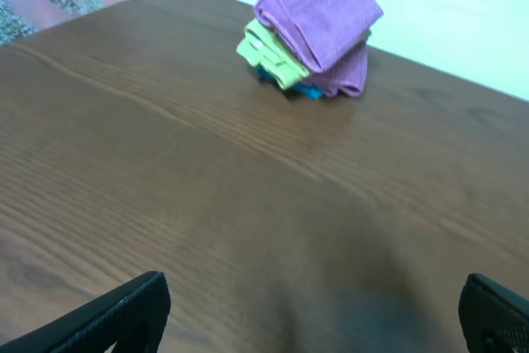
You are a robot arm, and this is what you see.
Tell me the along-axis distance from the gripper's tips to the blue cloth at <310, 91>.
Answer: 36.5cm
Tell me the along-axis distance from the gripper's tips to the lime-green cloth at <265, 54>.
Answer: 33.8cm
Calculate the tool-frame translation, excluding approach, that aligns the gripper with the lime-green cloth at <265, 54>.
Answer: 5.6cm left; 3.6cm up
